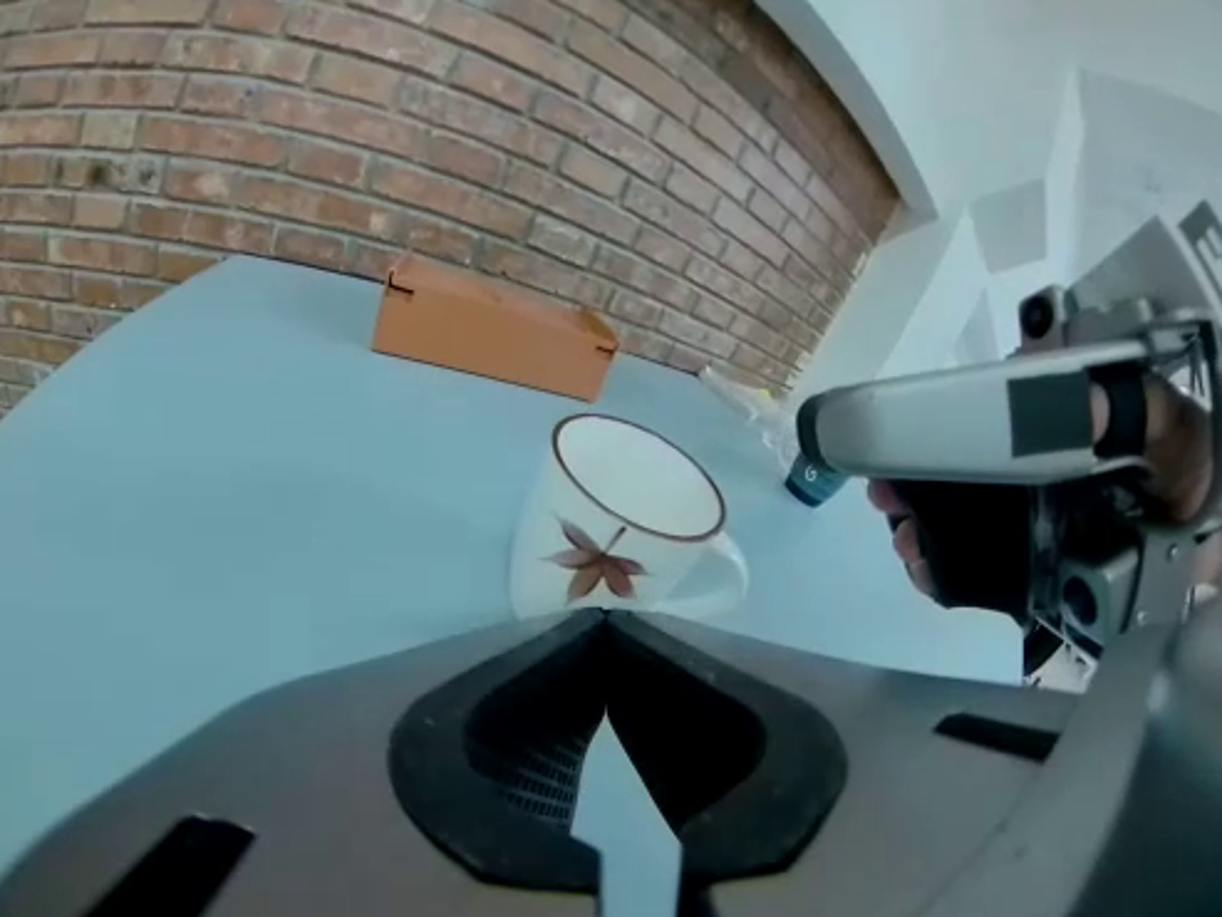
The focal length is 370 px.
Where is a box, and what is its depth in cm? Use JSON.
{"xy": [492, 328], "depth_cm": 33.9}
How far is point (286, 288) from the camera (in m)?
0.346
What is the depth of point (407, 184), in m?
0.420
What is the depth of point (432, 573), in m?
0.168
